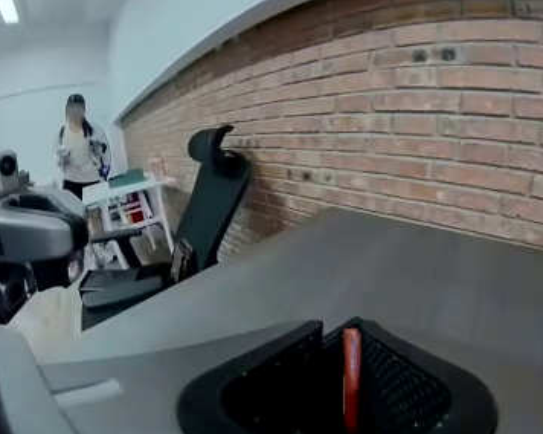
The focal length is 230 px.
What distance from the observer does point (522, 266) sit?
274mm

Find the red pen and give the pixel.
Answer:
(350, 378)

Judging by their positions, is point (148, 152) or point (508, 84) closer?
point (508, 84)

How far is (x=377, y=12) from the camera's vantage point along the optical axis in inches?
17.26

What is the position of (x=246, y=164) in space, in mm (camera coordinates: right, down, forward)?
(-92, -185, 823)

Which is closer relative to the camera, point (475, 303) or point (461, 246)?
point (475, 303)

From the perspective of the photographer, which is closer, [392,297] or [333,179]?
[392,297]

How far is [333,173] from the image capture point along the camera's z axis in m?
0.709

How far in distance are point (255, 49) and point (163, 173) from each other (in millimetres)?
1055

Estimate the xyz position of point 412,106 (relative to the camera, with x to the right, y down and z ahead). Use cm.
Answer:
(33.5, -28.0, 45.9)

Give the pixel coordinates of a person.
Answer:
[78, 153]

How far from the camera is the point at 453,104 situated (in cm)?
38.2

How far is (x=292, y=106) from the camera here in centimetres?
75.8

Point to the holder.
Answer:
(403,396)

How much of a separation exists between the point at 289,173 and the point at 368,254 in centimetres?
50.3

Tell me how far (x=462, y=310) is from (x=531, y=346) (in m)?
0.112

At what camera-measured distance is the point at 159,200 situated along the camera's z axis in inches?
61.65

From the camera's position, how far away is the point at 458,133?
15.52 inches

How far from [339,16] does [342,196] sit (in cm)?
56.0

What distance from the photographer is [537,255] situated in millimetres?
280
